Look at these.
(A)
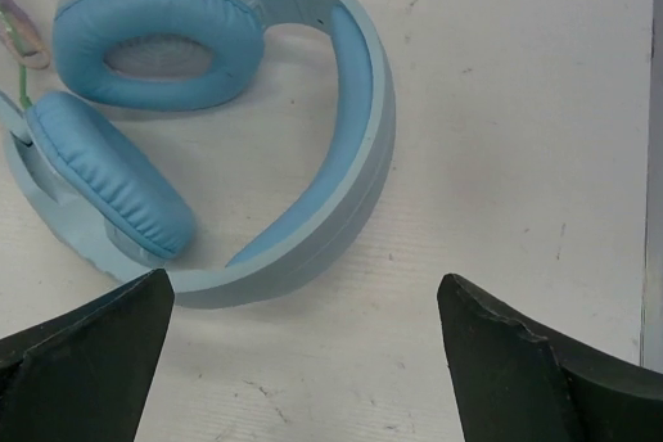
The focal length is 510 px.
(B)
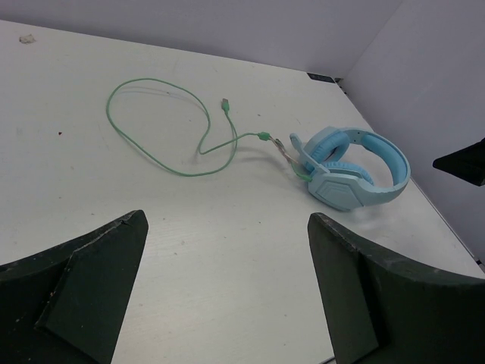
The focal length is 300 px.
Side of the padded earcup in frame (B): right.
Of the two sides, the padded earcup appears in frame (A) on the left.
